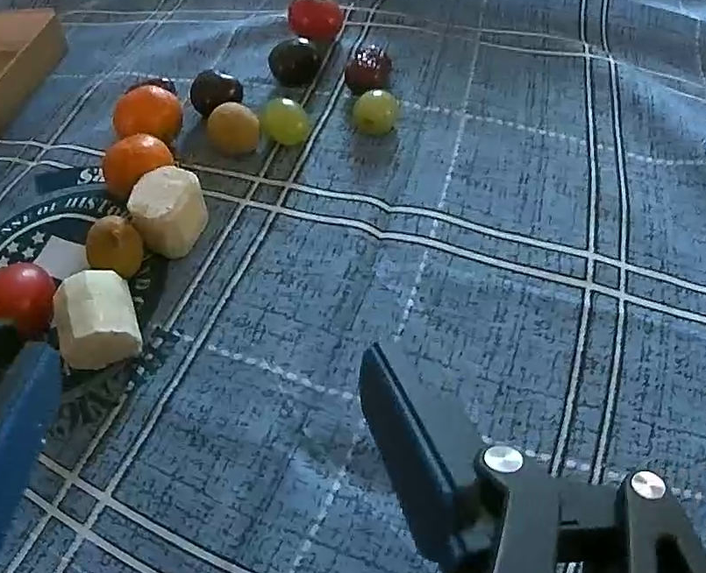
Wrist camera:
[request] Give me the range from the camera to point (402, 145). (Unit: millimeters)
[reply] Roughly 255 mm
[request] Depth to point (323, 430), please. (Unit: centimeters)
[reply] Roughly 18.2 cm
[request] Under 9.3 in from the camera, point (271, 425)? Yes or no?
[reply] Yes
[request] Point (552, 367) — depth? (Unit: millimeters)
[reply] Roughly 190 mm
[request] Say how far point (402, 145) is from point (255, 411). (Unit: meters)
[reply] Roughly 0.143 m
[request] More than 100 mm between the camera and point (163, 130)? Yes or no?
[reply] Yes
